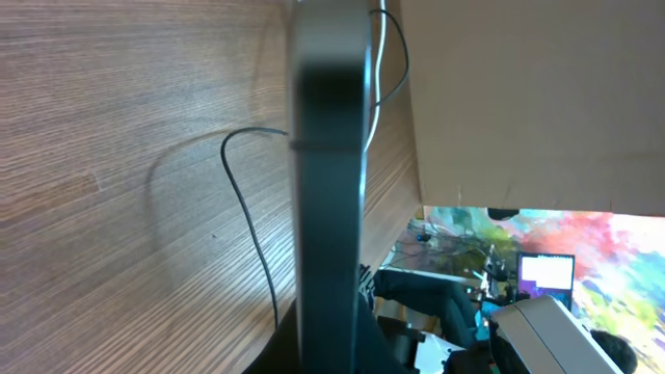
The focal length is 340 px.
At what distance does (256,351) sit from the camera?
44.1 cm

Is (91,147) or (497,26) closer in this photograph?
(91,147)

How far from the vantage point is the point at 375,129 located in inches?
28.00

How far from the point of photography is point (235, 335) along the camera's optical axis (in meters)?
0.411

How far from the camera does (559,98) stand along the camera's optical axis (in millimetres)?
712

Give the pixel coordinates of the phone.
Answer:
(331, 156)

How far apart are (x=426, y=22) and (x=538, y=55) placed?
0.823 ft

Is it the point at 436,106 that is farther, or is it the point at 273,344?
the point at 436,106

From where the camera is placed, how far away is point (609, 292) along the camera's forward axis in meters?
2.169

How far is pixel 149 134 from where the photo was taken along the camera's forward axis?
12.31 inches

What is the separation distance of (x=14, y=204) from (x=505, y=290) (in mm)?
2130

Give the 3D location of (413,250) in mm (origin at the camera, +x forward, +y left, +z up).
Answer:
(2533, -598, -471)

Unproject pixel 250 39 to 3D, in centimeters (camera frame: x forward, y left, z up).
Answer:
(41.4, 10.2, 18.3)

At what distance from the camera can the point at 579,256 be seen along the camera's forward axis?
2169 mm

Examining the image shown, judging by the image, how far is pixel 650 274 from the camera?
204.1 centimetres

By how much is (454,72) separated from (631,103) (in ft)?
1.140

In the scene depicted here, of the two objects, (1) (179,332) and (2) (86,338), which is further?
(1) (179,332)

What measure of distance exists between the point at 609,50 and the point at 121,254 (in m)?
0.864
